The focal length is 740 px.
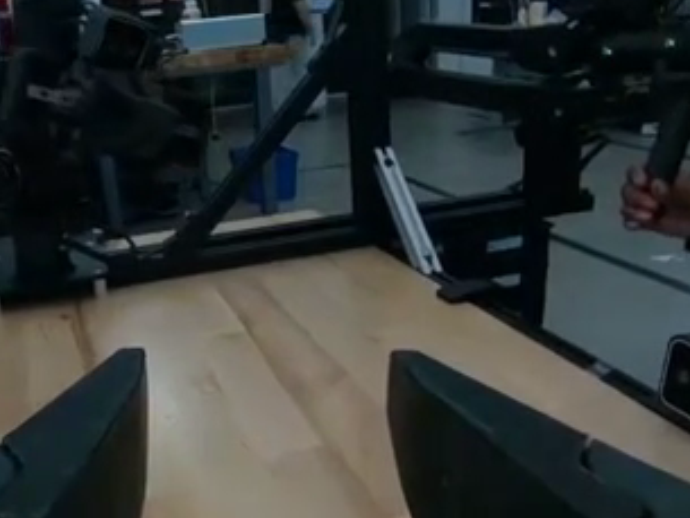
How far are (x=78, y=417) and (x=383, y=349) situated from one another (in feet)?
1.722

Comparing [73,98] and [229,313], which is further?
[229,313]

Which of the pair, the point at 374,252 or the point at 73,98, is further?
the point at 374,252

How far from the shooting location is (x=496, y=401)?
0.091 meters

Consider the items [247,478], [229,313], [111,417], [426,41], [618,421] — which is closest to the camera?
[111,417]

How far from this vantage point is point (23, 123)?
571 mm

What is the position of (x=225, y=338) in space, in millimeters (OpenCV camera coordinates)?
(-104, 68, 618)

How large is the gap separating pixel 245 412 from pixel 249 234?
368 millimetres

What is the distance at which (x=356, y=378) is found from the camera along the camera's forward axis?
1.803 feet

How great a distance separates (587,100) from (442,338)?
15.97 inches

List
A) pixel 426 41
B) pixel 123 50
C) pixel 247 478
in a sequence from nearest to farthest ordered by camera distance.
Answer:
pixel 247 478
pixel 123 50
pixel 426 41

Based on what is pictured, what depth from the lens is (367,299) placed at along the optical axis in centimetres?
69.9

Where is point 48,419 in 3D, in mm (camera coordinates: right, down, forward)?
(-32, 18, 75)

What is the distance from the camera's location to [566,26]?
896 millimetres

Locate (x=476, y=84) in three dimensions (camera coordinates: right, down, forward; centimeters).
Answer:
(14.8, -20.5, 90.6)

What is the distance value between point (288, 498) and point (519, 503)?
35.8 cm

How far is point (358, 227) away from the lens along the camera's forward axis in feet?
2.785

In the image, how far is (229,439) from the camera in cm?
47.0

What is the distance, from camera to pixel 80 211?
722 millimetres

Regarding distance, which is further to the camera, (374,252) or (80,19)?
(374,252)

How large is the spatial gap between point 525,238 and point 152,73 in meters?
0.504

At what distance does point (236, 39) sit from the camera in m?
2.298

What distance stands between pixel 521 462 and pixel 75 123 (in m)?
0.547
